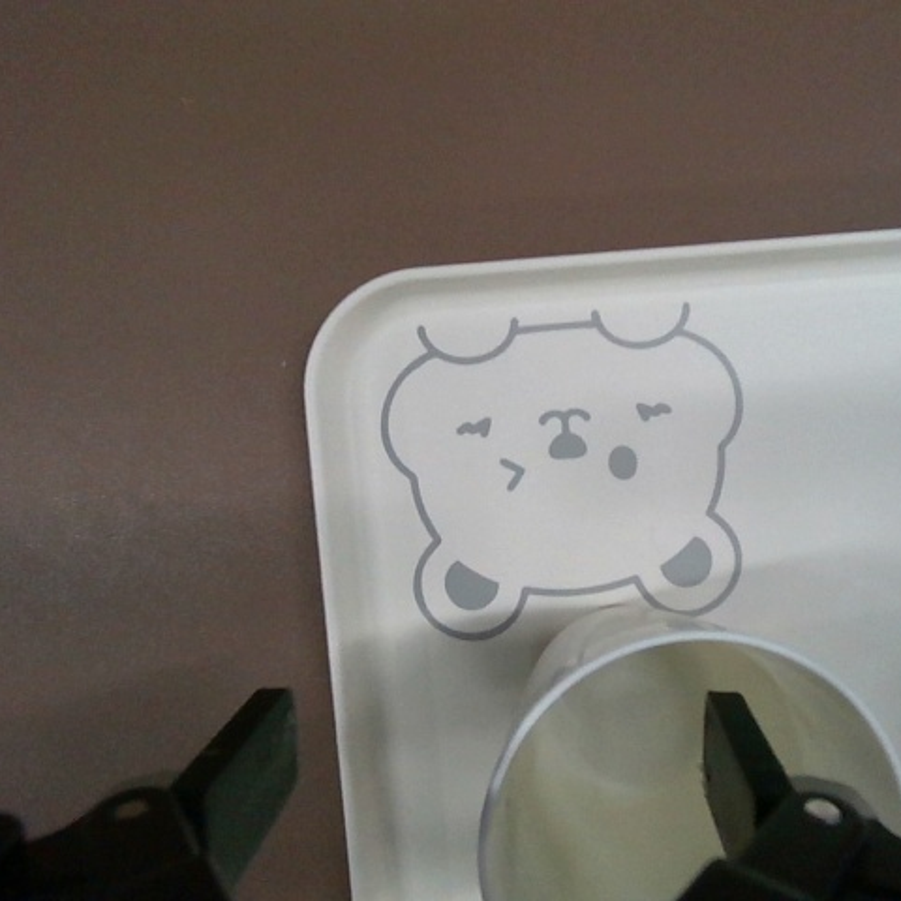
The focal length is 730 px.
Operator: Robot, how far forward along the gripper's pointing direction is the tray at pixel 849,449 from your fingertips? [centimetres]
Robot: Around 5.3 centimetres.
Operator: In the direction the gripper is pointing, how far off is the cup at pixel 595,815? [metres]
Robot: Around 0.035 metres.
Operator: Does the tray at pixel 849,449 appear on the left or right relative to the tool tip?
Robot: Right.
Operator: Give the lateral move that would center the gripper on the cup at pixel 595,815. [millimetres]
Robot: Right 25 millimetres.
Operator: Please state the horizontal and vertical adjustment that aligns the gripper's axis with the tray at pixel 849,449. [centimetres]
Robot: Right 9.9 centimetres; up 6.0 centimetres.
